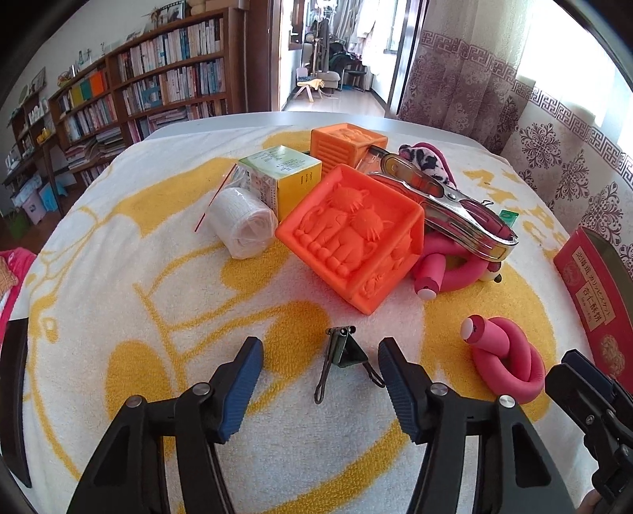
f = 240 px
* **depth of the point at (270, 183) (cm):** 15.1
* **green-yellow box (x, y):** (285, 174)
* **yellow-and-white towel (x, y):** (158, 301)
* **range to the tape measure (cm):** tape measure not found
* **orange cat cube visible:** yes
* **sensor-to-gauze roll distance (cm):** 13.6
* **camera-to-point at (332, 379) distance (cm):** 11.5
